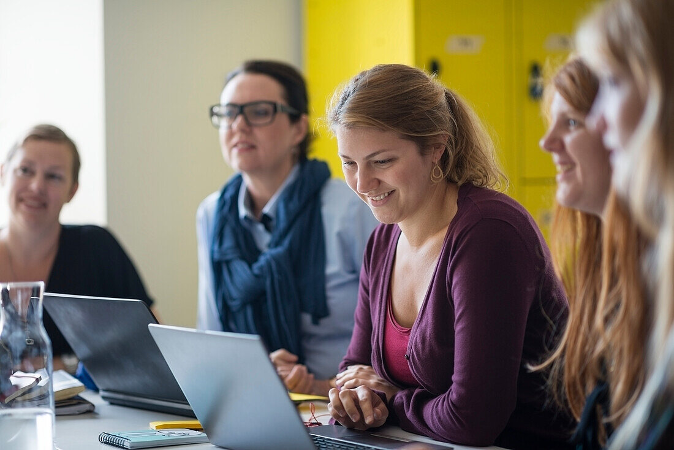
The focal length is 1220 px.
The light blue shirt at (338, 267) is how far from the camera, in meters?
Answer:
The light blue shirt at (338, 267) sits about 1.939 meters away.
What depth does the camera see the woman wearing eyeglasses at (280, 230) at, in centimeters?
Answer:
Roughly 197.2 centimeters from the viewpoint.
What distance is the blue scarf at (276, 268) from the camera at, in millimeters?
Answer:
The camera is 1940 millimeters from the blue scarf at (276, 268).
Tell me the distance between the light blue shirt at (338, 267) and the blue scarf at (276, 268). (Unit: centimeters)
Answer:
Roughly 9.9 centimeters in a straight line.
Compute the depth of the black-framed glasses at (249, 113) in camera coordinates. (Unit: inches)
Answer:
77.7 inches, roughly.
